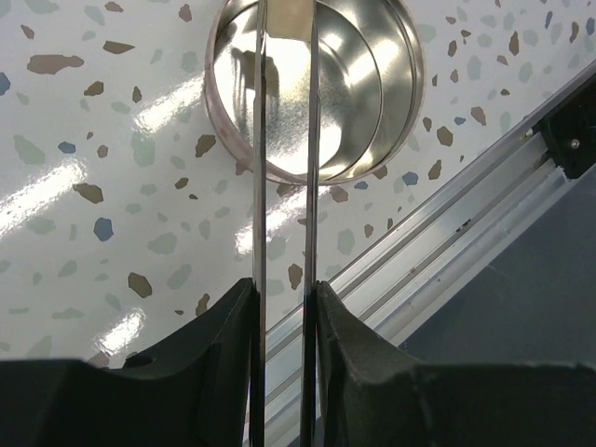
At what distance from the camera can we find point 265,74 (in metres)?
0.26

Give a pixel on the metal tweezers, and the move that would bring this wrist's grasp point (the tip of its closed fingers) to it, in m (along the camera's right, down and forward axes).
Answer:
(261, 186), offset (-0.023, -0.054, 0.120)

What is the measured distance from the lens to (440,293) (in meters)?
0.33

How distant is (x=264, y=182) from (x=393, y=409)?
240 millimetres

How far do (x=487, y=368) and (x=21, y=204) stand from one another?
27.8 cm

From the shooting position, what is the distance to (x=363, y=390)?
4.3 centimetres

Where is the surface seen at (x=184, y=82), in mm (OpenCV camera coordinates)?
(-82, -99, 249)

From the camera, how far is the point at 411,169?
30.9 centimetres

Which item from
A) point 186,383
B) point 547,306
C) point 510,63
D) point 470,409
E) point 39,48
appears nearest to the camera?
point 470,409

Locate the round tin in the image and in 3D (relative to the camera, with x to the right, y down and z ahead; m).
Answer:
(373, 84), at (0.053, -0.107, 0.272)

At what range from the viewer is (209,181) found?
0.26m

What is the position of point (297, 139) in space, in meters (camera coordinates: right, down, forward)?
(-0.005, -0.065, 0.272)

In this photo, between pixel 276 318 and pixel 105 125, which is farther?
pixel 276 318

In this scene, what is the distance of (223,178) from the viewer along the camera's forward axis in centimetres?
26.4

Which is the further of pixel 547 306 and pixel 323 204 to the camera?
pixel 547 306

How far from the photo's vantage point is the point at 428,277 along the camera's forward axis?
323 millimetres

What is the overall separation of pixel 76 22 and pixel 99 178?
0.320ft

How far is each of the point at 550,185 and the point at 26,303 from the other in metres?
0.45

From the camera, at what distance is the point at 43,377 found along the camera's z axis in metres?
0.03
